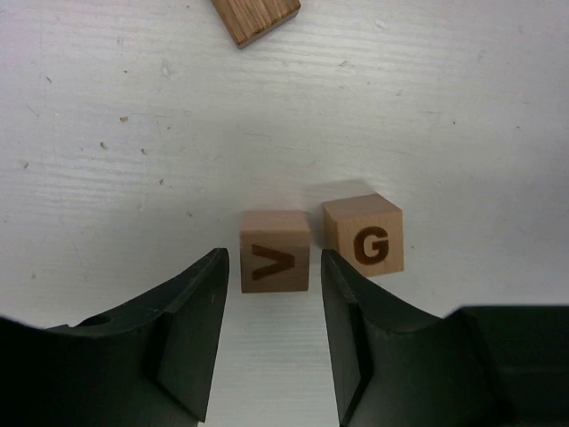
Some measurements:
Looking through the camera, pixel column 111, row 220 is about 0.166 m away.
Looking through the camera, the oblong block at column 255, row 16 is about 0.134 m away.
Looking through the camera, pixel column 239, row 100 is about 0.156 m away.
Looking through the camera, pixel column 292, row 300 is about 0.189 m away.
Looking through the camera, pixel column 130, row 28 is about 0.143 m away.
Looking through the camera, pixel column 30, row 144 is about 0.153 m away.
